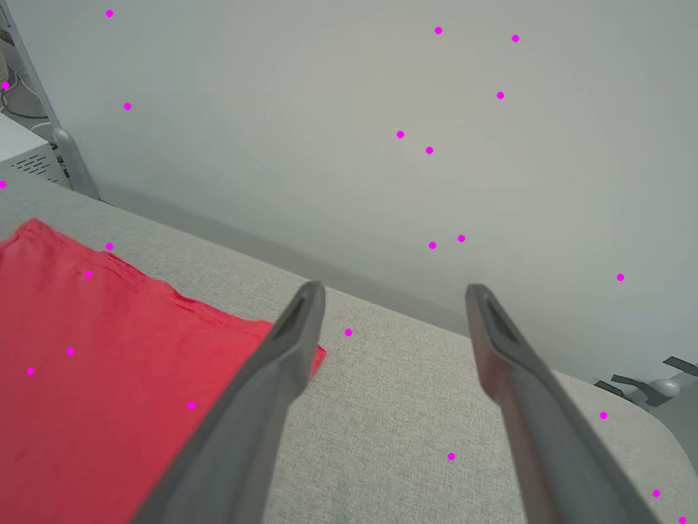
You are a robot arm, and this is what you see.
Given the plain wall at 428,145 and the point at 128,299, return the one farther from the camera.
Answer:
plain wall at 428,145
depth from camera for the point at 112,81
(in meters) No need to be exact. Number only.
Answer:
0.58
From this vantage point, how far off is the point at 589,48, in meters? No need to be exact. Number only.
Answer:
0.29
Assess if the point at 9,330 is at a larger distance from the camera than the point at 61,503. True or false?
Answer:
true
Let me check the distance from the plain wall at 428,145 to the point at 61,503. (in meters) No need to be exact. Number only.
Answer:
0.45
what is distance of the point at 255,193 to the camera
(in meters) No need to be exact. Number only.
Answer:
0.61
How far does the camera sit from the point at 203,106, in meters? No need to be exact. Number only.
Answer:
0.53
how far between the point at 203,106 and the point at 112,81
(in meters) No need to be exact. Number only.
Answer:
0.18
